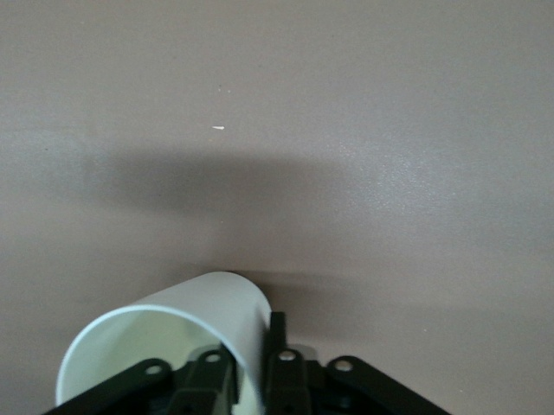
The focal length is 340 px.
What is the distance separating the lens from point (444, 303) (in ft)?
0.61

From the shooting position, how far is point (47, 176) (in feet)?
0.64

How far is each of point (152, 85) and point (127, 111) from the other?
0.069ft

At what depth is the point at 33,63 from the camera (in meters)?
0.19

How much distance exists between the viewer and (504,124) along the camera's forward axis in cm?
17.6

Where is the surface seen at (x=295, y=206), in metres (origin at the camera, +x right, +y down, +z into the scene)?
(0.009, -0.001, 0.187)

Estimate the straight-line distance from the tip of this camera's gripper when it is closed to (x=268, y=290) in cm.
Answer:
3.1

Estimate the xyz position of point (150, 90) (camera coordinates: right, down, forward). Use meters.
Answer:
(-0.072, -0.067, 0.187)

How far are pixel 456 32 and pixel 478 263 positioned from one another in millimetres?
124

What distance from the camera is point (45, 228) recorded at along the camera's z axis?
0.648 ft

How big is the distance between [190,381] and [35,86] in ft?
0.62

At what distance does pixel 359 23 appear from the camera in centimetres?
17.7

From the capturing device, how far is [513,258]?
18.1cm

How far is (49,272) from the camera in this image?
0.20 meters

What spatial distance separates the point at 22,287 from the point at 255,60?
0.635ft

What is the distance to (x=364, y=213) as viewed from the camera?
185 mm

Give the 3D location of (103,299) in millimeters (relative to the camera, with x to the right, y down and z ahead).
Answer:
(-105, 54, 199)

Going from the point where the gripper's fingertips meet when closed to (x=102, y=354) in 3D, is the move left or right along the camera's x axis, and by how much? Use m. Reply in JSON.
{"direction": "left", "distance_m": 0.059}

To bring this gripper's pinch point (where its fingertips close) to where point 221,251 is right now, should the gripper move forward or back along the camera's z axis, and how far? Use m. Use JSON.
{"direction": "forward", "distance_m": 0.028}

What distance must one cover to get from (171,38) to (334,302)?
0.17 m

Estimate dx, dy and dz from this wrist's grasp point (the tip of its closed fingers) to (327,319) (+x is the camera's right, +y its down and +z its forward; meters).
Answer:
(0.038, 0.003, 0.027)

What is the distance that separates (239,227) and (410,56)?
0.430ft
